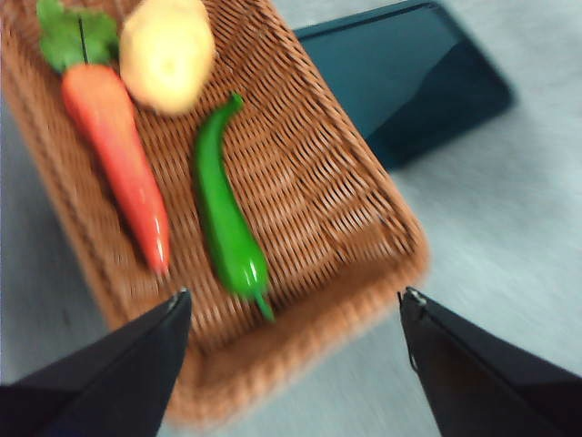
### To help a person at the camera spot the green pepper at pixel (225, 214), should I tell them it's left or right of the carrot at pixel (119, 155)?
Right

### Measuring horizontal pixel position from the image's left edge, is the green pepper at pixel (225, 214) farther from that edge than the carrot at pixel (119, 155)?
Yes

